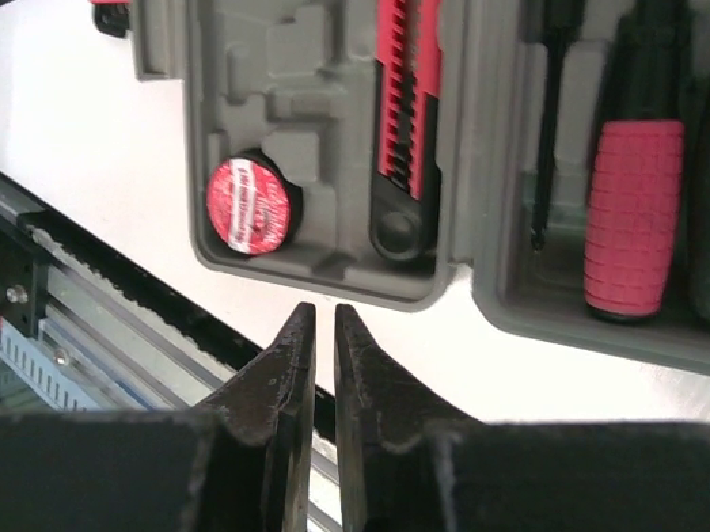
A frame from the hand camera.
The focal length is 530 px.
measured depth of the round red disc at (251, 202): 22.4 cm
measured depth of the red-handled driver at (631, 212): 14.8 cm
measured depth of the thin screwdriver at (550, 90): 15.9 cm
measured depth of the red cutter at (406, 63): 18.1 cm
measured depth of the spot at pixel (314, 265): 21.4 cm
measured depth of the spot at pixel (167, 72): 22.4 cm
